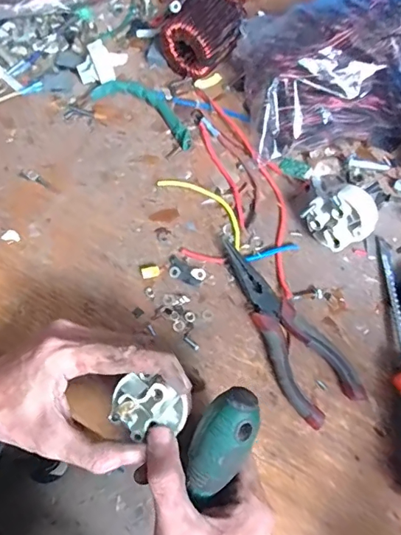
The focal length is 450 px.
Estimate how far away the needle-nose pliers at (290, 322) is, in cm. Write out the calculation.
Opposite edges: (224, 242), (364, 400)
Actual size parallel to the image plane ≈ 16.7 cm
Size in the image = √((364 − 224)² + (400 − 242)²) = 211 px
Depth = focal length × actual size / size in the image = 450 × 16.7 / 211 = 35.6 cm
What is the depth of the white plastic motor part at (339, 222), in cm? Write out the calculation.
Opposite edges: (308, 232), (374, 200)
Actual size parallel to the image plane ≈ 5.9 cm
Size in the image = √((374 − 308)² + (232 − 200)²) = 73 px
Depth = focal length × actual size / size in the image = 450 × 5.9 / 73 = 36.4 cm
